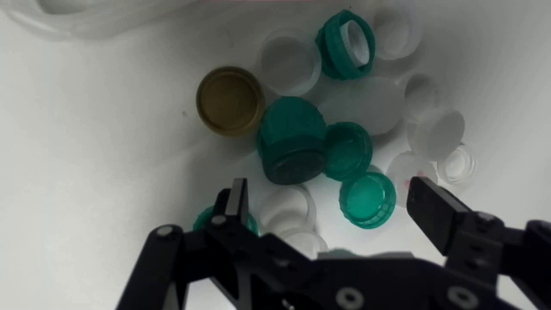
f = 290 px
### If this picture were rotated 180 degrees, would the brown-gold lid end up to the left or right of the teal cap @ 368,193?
Right

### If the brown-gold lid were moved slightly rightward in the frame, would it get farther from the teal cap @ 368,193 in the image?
No

